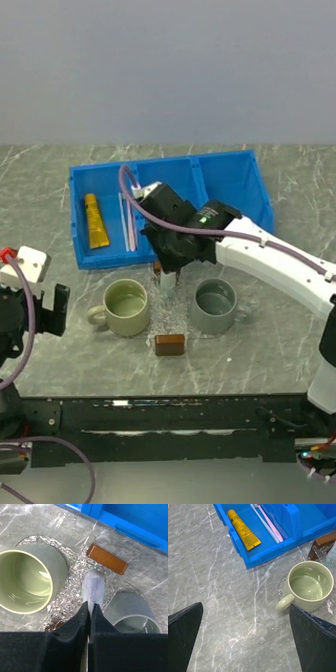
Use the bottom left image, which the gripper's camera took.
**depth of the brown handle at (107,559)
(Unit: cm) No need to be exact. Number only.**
21

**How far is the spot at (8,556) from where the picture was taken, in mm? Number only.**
223

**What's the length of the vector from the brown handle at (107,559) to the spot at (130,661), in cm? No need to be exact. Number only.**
19

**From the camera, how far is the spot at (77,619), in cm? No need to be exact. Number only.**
10

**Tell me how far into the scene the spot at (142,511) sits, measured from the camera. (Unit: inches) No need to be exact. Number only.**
10

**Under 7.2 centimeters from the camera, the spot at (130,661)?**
Yes.

